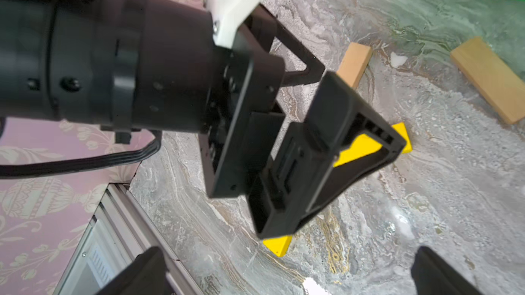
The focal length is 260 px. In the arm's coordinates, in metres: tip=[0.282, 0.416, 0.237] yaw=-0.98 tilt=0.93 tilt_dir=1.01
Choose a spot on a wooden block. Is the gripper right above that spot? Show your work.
Wooden block: pixel (507, 93)
Spot straight below the gripper: (384, 234)
Offset right in the picture ≈ 0.132 m
Offset up in the picture ≈ 0.122 m
Picture right, in the arm's axes = (cos(yaw), sin(yaw)) = (cos(-0.98), sin(-0.98)) = (0.557, -0.830)
Picture up, in the arm's axes = (-sin(yaw), cos(yaw)) = (0.830, 0.557)
Move = offset right × picture right + offset up × picture up = 0.132 × (0.557, -0.830) + 0.122 × (0.830, 0.557) = (0.175, -0.042) m
Target = tip + move = (0.282, 0.416) + (0.175, -0.042) = (0.457, 0.374) m
Distance to move = √(0.175² + (-0.042)²) = 0.180 m
Lined up (within 0.02 m)? 0.180 ≥ 0.02, so no
